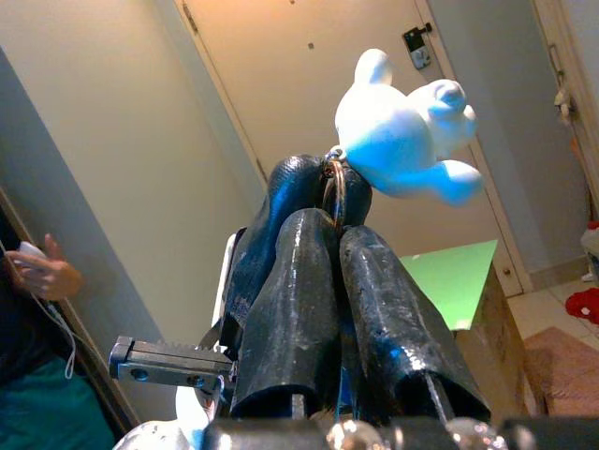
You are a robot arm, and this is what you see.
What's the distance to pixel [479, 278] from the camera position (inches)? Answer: 36 inches
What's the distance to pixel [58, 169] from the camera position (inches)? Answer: 35 inches
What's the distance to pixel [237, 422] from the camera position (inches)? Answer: 2 inches
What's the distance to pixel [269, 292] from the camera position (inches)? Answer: 3 inches
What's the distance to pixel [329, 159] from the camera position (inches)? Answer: 5 inches
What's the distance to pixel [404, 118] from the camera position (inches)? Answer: 5 inches
